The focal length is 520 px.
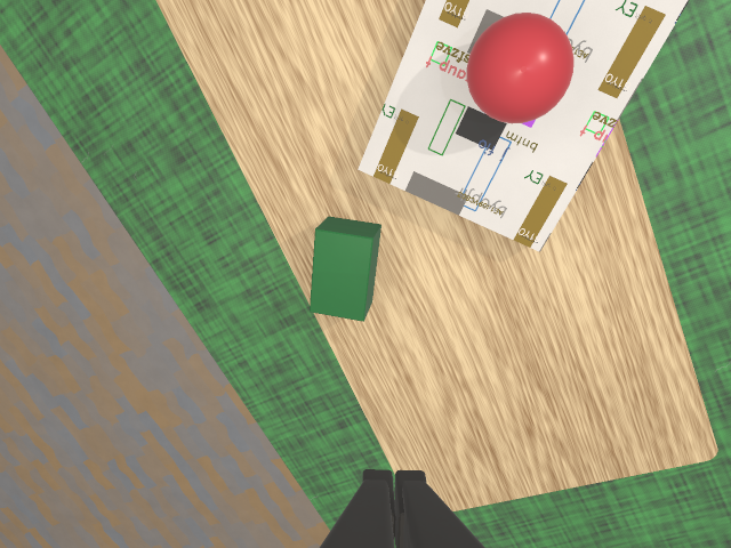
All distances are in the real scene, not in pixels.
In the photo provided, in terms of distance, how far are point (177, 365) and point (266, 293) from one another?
1.22m

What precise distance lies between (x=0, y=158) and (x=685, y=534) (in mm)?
1652

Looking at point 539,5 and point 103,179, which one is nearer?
point 539,5

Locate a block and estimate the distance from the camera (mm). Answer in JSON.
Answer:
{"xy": [344, 267], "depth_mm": 363}

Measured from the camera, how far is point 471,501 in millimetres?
461

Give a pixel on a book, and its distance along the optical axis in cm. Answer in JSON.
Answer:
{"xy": [501, 158], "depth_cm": 33.1}

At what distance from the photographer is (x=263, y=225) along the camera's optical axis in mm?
405

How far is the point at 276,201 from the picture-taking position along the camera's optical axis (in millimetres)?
396

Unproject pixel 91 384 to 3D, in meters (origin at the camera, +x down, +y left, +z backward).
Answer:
(0.342, 0.849, -1.604)

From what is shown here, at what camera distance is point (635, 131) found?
334mm

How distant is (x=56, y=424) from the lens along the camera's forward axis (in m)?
1.69

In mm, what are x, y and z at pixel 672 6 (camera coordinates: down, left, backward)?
(-148, -170, -286)

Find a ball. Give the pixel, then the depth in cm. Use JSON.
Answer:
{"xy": [520, 67], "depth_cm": 25.9}

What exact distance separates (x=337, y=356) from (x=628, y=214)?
0.804 ft

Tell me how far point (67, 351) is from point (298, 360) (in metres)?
1.43

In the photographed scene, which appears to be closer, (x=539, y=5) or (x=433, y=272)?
(x=539, y=5)

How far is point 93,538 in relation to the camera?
1.86m

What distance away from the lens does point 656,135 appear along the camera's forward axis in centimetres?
33.2

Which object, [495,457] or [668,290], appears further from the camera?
[495,457]

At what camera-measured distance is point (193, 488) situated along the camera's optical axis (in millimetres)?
1680
